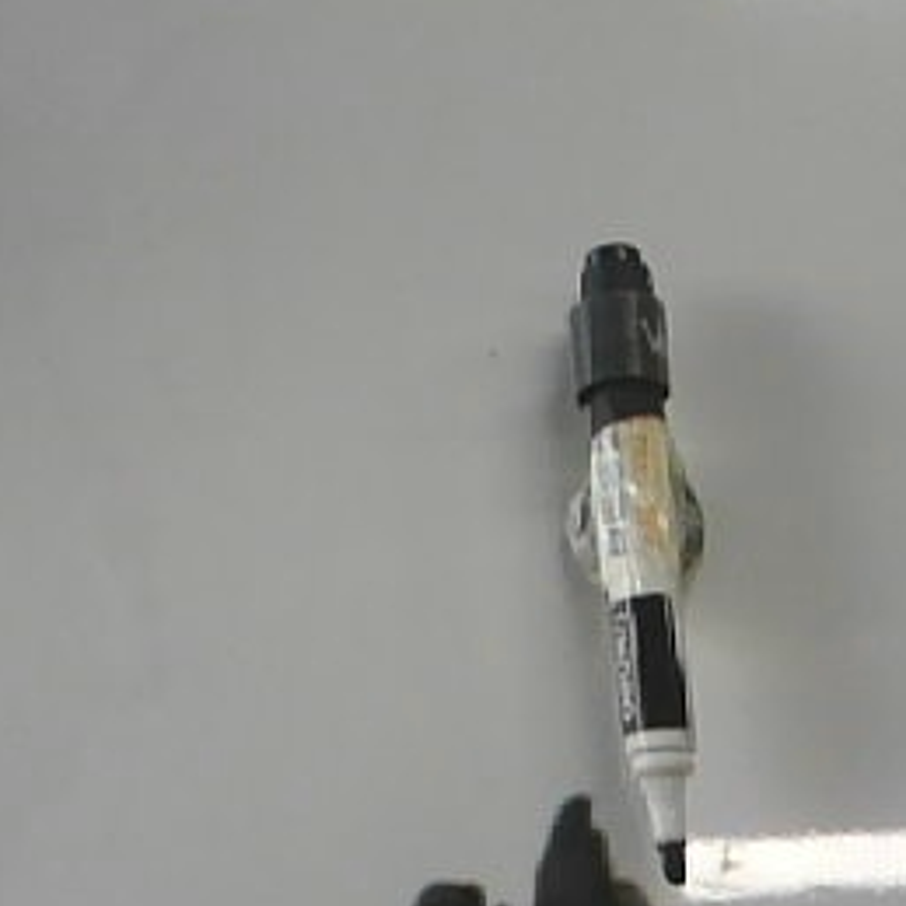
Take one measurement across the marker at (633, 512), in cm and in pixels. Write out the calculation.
Actual size ≈ 11.9 cm
Edge pixels: (587, 254), (685, 805)
Size in the image = √((685 - 587)² + (805 - 254)²) = 560 px
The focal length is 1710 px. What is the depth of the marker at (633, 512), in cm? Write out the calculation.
Depth = focal length · actual size / size in the image = 1710 · 11.9 / 560 = 36.3 cm
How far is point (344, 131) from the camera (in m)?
0.401
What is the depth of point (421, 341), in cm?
38.8
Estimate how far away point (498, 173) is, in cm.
39.8
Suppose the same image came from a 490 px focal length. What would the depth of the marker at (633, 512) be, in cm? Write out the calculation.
Depth = focal length · actual size / size in the image = 490 · 11.9 / 560 = 10.4 cm
